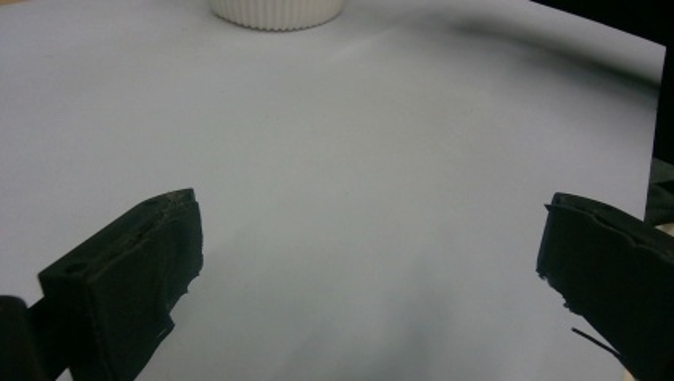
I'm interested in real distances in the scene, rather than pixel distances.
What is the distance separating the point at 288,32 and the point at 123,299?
31.6cm

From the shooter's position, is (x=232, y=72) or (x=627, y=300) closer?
(x=627, y=300)

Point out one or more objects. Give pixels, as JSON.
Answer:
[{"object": "basket", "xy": [274, 8]}]

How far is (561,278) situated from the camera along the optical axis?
7.9 cm

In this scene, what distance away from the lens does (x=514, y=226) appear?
19.3 cm

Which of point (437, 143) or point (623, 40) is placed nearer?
point (437, 143)

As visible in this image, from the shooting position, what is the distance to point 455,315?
5.97 inches

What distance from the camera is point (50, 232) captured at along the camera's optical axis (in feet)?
0.50

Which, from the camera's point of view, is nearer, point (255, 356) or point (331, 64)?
point (255, 356)

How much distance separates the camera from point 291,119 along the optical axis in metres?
0.23

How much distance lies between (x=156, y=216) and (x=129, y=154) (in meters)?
0.14

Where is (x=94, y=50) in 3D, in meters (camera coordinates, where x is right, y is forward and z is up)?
(-0.187, 0.264, 0.109)

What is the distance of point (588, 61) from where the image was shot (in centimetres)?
37.8

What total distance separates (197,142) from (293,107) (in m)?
0.07

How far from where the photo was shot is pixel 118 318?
0.200 feet

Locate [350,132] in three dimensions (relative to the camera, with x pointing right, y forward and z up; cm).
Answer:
(1.0, 23.3, 3.9)

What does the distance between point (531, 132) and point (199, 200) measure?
0.24 m

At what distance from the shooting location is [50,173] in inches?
6.95
